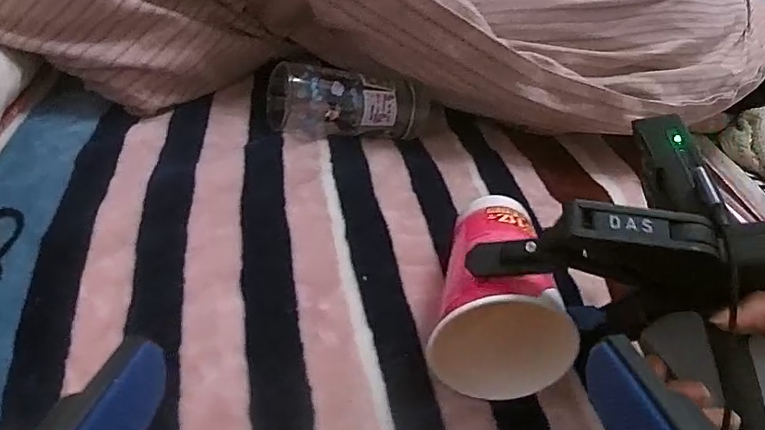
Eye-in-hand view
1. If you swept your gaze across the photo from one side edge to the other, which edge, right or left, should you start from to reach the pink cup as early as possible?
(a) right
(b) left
(a) right
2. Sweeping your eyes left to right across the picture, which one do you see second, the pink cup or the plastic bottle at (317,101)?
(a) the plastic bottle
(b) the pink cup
(b) the pink cup
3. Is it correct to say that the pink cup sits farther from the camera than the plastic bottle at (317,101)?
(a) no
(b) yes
(a) no
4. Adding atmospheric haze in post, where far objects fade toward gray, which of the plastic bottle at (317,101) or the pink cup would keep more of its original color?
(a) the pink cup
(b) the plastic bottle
(a) the pink cup
